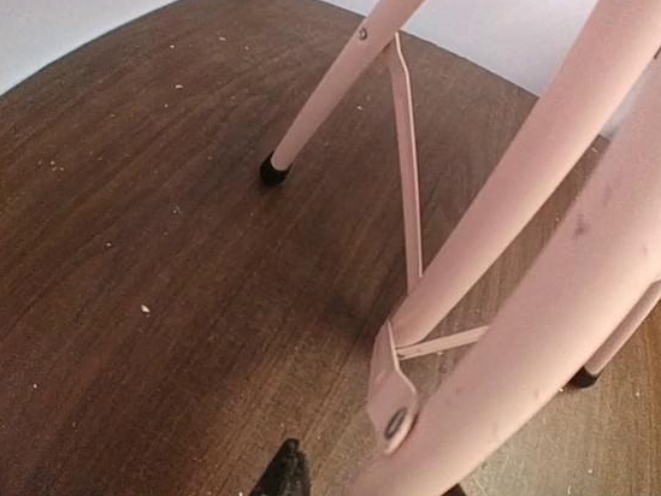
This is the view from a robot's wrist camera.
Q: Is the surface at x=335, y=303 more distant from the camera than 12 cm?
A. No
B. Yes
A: B
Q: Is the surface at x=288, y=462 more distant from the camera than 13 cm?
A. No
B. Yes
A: A
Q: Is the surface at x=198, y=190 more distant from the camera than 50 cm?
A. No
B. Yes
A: A
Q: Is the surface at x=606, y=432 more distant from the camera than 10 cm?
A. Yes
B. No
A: A
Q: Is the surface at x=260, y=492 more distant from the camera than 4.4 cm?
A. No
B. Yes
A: B
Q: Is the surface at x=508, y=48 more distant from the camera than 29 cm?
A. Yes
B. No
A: A
